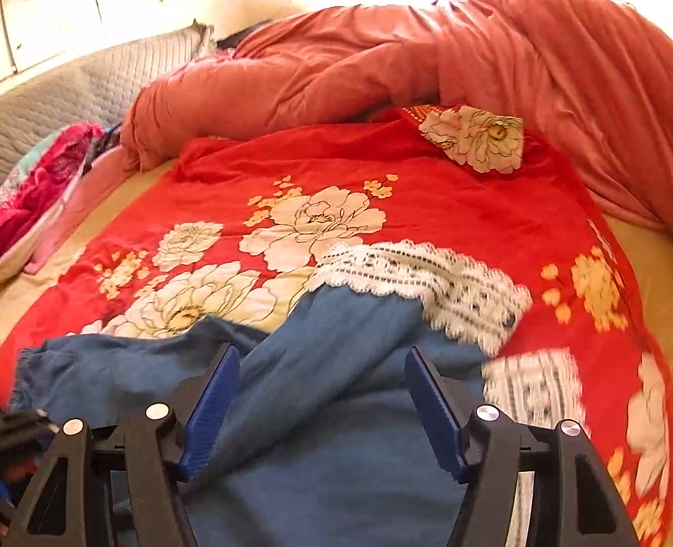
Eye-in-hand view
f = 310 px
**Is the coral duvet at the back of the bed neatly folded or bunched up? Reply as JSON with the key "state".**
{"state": "bunched up"}

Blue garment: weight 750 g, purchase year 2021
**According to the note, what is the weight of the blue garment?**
750 g

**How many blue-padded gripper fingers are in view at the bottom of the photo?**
Two

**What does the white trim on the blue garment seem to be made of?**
Lace

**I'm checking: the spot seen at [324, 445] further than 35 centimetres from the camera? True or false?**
false

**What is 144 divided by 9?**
16

